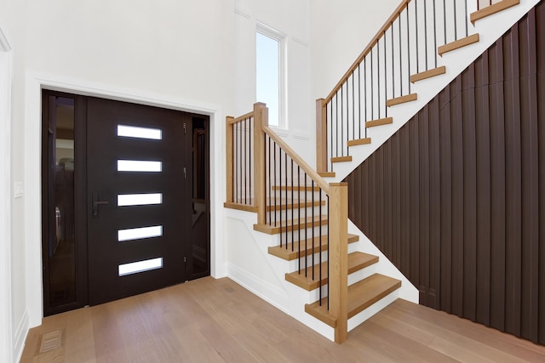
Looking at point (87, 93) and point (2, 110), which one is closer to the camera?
point (2, 110)

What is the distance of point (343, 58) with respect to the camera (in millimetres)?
4238

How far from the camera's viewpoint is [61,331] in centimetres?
201

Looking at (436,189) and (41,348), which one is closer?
(41,348)

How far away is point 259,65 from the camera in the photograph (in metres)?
4.26

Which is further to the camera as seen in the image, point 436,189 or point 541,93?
point 436,189

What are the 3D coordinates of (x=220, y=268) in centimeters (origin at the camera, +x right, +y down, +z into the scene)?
(-67, 110, 315)

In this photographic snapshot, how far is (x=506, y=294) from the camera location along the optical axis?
6.51 ft

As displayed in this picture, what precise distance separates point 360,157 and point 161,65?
2497mm

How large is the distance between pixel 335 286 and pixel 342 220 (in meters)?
0.50

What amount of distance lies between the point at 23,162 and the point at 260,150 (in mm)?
2010

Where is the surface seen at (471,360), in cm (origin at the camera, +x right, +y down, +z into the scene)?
(135, 122, 168)

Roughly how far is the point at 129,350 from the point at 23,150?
5.84ft

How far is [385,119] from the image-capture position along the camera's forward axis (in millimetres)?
2682

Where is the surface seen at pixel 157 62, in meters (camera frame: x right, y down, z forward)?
(-1.25, -1.30, 2.71)

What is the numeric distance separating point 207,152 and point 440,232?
271cm

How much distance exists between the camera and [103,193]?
2506 millimetres

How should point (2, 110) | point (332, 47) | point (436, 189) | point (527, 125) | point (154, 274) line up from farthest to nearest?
point (332, 47), point (154, 274), point (436, 189), point (527, 125), point (2, 110)

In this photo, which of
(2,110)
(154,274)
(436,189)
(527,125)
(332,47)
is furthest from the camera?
(332,47)

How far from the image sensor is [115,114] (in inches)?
101

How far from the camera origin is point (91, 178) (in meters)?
2.44

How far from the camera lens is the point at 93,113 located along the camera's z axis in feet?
8.03

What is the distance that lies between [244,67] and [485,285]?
3898 millimetres
